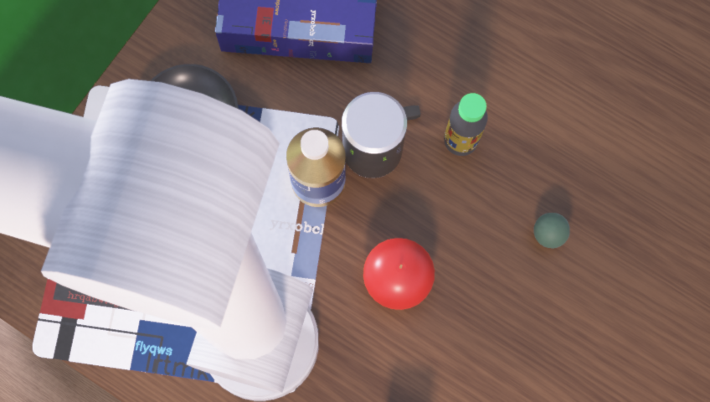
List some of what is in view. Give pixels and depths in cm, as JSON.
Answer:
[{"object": "ball", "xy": [552, 230], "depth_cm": 118.1}, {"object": "can", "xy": [373, 134], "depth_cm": 113.8}, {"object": "plug", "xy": [412, 112], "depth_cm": 124.8}, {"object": "bottle", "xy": [465, 125], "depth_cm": 115.5}]

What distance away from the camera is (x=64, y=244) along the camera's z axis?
529mm

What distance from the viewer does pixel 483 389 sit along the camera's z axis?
1175mm

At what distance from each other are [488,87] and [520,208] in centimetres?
16.1

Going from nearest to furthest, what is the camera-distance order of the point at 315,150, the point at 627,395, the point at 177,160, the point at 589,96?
the point at 177,160 → the point at 315,150 → the point at 627,395 → the point at 589,96

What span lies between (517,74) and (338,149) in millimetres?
287

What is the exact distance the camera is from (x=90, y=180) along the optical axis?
536 mm

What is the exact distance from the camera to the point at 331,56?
1.267 m

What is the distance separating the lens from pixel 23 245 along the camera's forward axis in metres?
1.214

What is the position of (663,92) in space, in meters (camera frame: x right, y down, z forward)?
(0.391, -0.137, 1.272)

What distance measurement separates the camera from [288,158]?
1133 mm

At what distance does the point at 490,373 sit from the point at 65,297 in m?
0.512

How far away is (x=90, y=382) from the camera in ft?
6.435

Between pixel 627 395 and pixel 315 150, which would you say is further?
pixel 627 395

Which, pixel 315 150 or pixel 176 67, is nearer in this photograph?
pixel 315 150

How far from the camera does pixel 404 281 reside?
44.55 inches

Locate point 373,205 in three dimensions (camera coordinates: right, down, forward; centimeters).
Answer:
(2.2, 0.6, 123.1)

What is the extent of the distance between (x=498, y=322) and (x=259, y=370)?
0.333m
